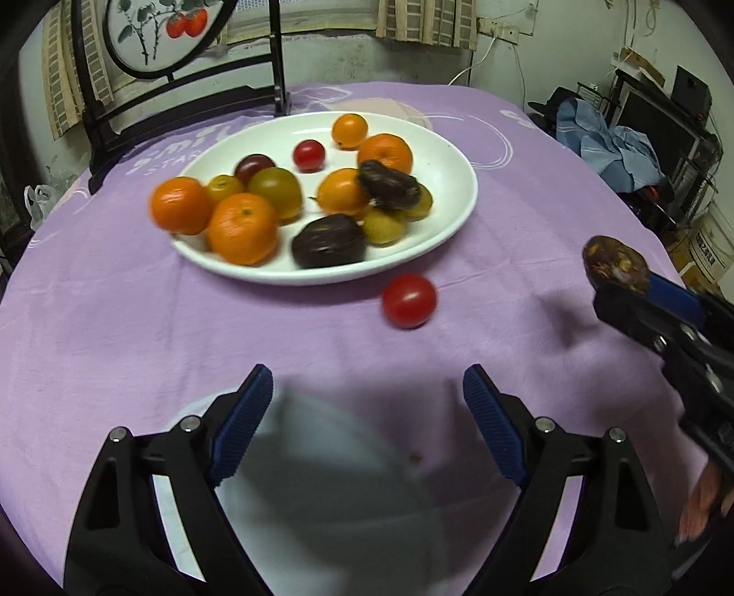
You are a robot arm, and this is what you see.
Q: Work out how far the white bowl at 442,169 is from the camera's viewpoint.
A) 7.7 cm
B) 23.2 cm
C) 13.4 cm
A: B
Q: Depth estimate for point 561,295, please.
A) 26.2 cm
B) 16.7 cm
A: B
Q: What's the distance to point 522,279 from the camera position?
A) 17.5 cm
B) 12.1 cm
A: A
